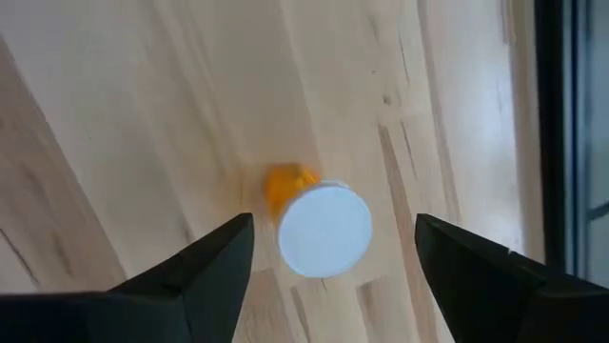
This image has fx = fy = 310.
[request] How far does the surface at (304, 262) lie from the point of view of this shot?
[reply] 14.0 centimeters.
[request] Give me the depth of the surface at (20, 247).
[reply] Its depth is about 16.2 centimeters.
[request] Report the depth value at the amber bottle at (319, 224).
[reply] It's 13.8 centimeters away.
[request] How far is the surface at (175, 246) from where the picture was taken?
[reply] The camera is 18.6 centimeters from the surface at (175, 246).
[request] Say how far the amber bottle at (319, 224) is from the surface at (385, 268).
[reply] It comes to 12.5 centimeters.
[request] The surface at (385, 268) and the surface at (546, 314): which is further from the camera?
[reply] The surface at (385, 268) is further away.
[request] How far does the surface at (546, 314) sit from the surface at (363, 127)?
[reply] I'd say 16.0 centimeters.
